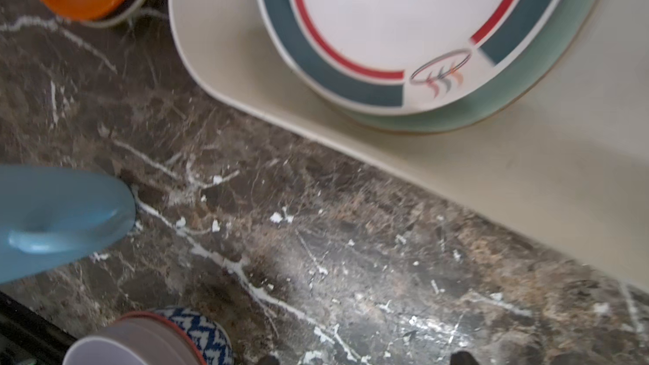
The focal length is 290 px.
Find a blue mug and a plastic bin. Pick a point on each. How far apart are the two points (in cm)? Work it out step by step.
Blue mug: pixel (47, 224), depth: about 21.0 cm
Plastic bin: pixel (582, 179), depth: about 17.9 cm
Offset in the image plane: about 36.2 cm
Depth offset = 21.0 - 17.9 = 3.1 cm
Total distance = sqrt(offset in the image plane^2 + depth offset^2) = sqrt(36.2^2 + 3.1^2) = 36.3 cm
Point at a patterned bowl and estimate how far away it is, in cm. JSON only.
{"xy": [210, 337], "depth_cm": 22.9}
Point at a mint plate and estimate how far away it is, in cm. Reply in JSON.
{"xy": [513, 85], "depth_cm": 15.8}
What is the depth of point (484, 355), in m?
0.211
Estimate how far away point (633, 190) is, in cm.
17.2
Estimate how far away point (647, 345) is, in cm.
18.3
